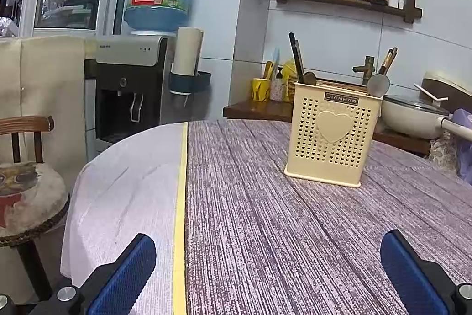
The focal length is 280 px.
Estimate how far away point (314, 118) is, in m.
0.432
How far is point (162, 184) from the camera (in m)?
0.376
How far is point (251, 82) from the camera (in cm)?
131.2
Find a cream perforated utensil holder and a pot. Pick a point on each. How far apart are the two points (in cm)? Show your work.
Cream perforated utensil holder: at (334, 120), depth ≈ 42.7 cm
Pot: at (413, 118), depth ≈ 88.6 cm
Offset across the image ≈ 41.2 cm
Depth offset = 88.6 - 42.7 = 45.9 cm
Distance = sqrt(offset across the image^2 + depth offset^2) = sqrt(41.2^2 + 45.9^2) = 61.7 cm
